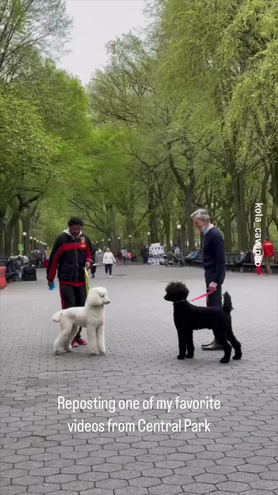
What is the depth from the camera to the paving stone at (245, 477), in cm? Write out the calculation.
Opposite edges: (228, 476), (259, 478)
Real size across the view ≈ 19.9 cm
Apparent size = sqrt((259 - 228)^2 + (478 - 476)^2) = 31 px
Focal length ≈ 610 px
Depth = focal length * real size / apparent size = 610 * 19.9 / 31 = 391.6 cm
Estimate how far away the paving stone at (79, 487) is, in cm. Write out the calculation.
Opposite edges: (62, 488), (93, 488)
Real size across the view ≈ 19.2 cm
Apparent size = 93 - 62 = 31 px
Depth = focal length * real size / apparent size = 610 * 19.2 / 31 = 377.8 cm
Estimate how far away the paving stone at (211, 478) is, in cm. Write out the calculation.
Opposite edges: (195, 478), (225, 479)
Real size across the view ≈ 18.7 cm
Apparent size = sqrt((225 - 195)^2 + (479 - 478)^2) = 30 px
Depth = focal length * real size / apparent size = 610 * 18.7 / 30 = 380.2 cm
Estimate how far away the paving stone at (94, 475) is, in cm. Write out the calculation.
Opposite edges: (80, 474), (109, 474)
Real size across the view ≈ 18.3 cm
Apparent size = 109 - 80 = 29 px
Depth = focal length * real size / apparent size = 610 * 18.3 / 29 = 384.9 cm
